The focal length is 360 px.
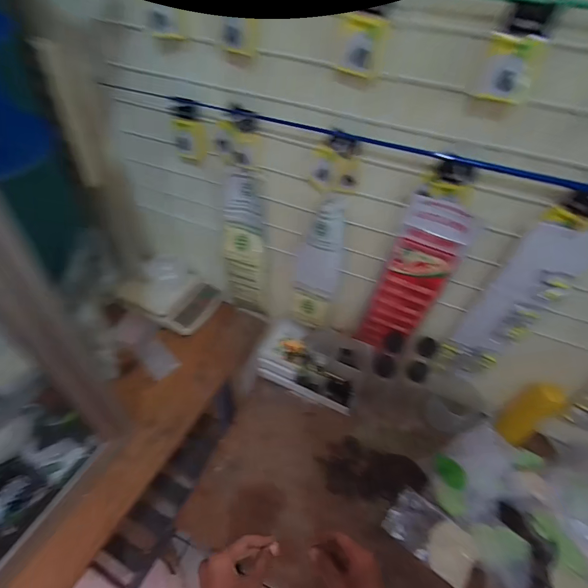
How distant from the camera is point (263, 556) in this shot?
0.447 m

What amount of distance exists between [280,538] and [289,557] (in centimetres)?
3.4

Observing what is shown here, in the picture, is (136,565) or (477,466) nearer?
(477,466)

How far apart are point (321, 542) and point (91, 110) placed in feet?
2.860

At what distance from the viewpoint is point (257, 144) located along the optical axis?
62.3 centimetres

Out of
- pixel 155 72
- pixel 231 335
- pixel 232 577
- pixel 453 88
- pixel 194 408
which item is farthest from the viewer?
pixel 231 335

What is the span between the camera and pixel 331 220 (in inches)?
25.84

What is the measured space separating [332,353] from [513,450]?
42.1 centimetres

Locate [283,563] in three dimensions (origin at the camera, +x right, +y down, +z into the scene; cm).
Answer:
(-1.9, 49.4, 64.4)

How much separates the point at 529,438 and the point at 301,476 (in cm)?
50.7

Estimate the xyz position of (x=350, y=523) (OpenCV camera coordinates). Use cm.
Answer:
(10.5, 43.1, 66.6)

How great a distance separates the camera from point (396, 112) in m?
0.524

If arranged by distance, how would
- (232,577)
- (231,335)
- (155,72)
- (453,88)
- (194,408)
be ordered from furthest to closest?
(231,335) → (194,408) → (155,72) → (453,88) → (232,577)

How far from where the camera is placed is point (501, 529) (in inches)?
27.19

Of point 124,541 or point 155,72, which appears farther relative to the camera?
point 124,541

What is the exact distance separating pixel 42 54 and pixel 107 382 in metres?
0.613

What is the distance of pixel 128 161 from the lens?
0.758 meters

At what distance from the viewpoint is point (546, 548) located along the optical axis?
671 millimetres

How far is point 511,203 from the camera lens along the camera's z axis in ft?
1.738

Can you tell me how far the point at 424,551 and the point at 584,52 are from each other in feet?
2.571

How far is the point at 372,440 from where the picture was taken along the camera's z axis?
815 millimetres

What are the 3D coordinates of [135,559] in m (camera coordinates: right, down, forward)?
(-0.421, 0.706, 0.922)
